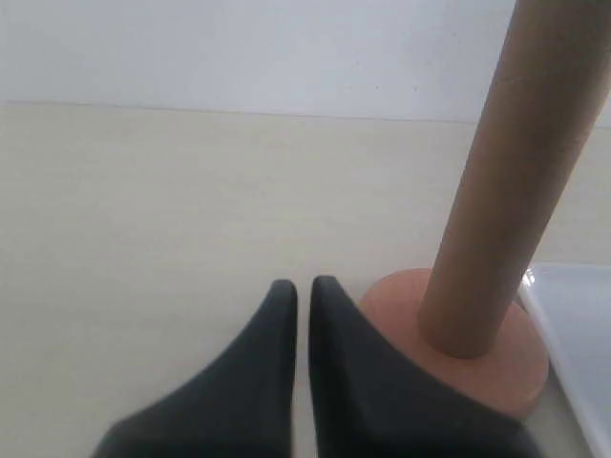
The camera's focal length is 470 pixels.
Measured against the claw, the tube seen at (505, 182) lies right.
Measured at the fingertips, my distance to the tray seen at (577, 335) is 31 centimeters.
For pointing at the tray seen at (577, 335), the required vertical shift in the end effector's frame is down.
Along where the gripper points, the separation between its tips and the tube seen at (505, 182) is 11 centimeters.
